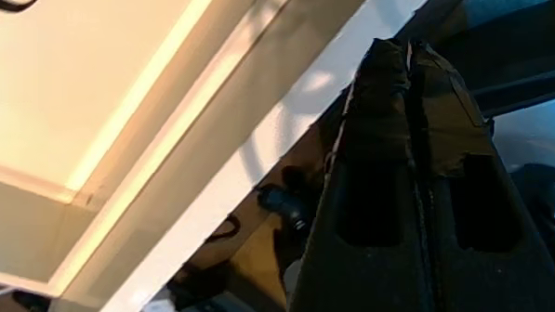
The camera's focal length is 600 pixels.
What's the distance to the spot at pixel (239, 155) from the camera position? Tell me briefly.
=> The camera is 26.5 centimetres from the spot at pixel (239, 155).
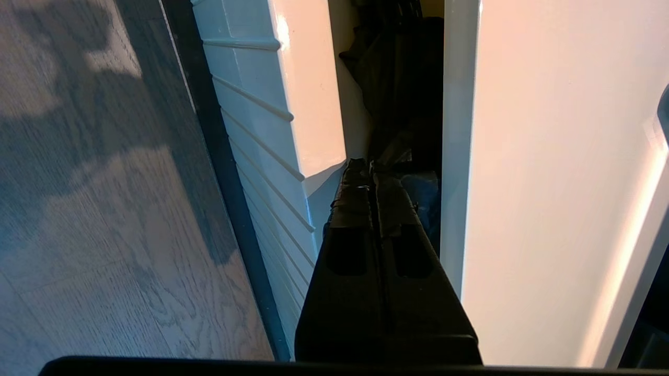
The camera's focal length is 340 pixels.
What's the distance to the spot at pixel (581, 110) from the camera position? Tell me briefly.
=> The camera is 17.2 centimetres from the spot at pixel (581, 110).
